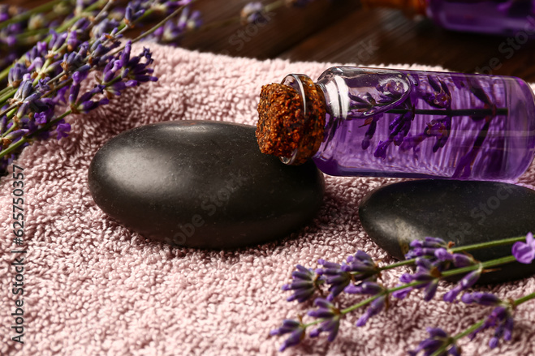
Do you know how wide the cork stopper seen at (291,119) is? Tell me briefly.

The cork stopper seen at (291,119): about 0.023 m.

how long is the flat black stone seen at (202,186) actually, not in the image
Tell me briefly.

0.062 m end to end.

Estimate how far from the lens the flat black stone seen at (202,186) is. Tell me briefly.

About 0.319 m from the camera.

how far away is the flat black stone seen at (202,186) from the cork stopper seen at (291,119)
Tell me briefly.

I'd say 0.031 m.

